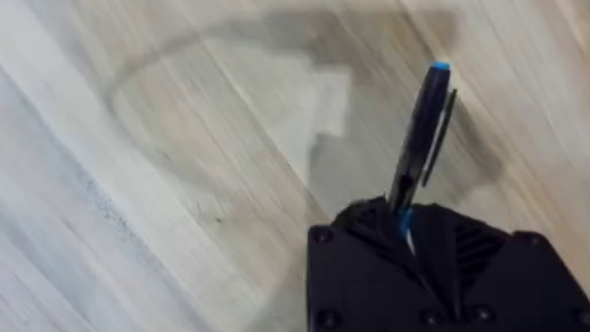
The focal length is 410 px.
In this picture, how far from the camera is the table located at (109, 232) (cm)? Maybe 34.6cm.
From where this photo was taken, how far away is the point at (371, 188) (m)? 0.333m or so.
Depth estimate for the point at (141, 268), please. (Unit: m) The point at (141, 268) sits about 0.351m away.
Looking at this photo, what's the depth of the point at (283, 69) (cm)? 31.8cm or so.
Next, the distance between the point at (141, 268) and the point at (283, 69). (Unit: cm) About 20.4cm.
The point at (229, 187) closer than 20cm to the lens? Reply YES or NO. NO
